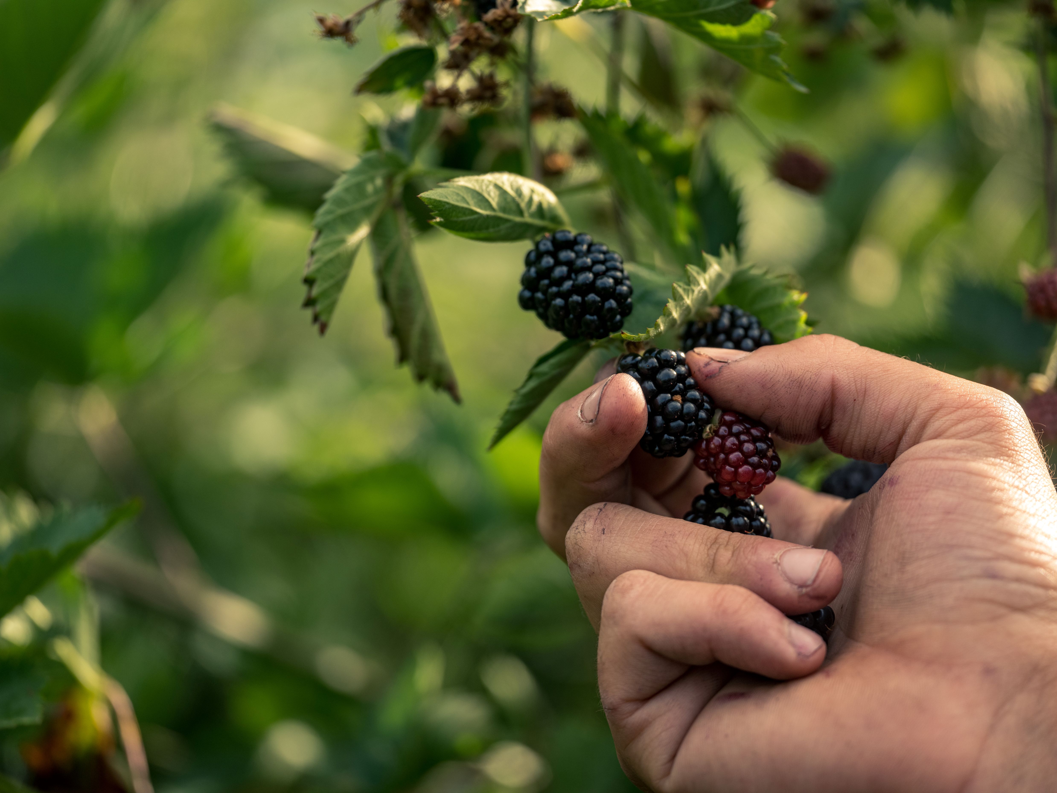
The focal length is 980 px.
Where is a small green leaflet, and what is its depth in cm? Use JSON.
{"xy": [409, 302], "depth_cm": 21.4}
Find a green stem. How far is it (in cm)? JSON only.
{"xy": [527, 104], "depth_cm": 22.0}
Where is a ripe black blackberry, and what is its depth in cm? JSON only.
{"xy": [576, 286], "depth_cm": 19.0}
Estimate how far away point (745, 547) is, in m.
0.181
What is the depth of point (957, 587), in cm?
17.9
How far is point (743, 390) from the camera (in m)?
0.196
